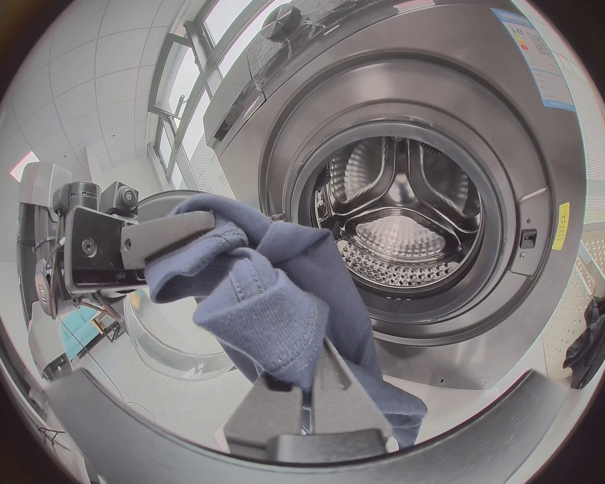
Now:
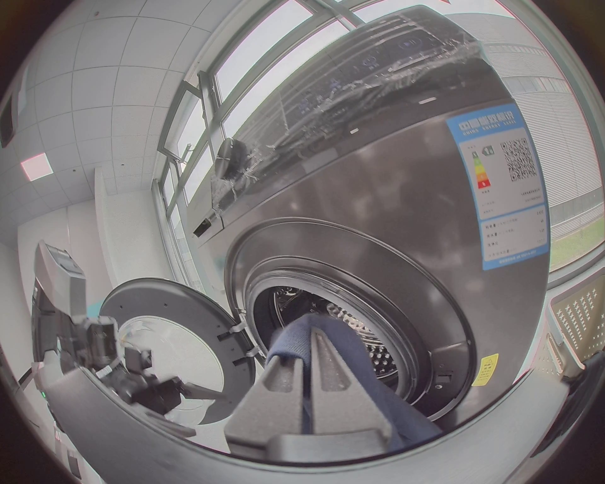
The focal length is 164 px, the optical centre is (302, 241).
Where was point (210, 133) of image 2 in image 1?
[206, 76]
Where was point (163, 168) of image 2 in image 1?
[157, 130]
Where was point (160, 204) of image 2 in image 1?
[159, 167]
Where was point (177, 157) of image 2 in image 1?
[170, 114]
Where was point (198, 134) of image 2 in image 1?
[192, 82]
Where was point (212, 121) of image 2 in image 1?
[206, 65]
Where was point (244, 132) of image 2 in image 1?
[299, 2]
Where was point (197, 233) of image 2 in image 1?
[218, 136]
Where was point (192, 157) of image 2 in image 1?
[187, 108]
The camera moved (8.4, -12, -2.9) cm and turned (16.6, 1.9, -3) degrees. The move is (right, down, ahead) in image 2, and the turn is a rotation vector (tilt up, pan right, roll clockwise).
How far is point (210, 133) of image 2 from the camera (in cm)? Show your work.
Match in image 1: (206, 76)
Lens distortion: too large to triangulate
Depth ≈ 129.5 cm
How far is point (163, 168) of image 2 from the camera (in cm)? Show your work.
Match in image 1: (157, 130)
Lens distortion: too large to triangulate
Depth ≈ 254.3 cm
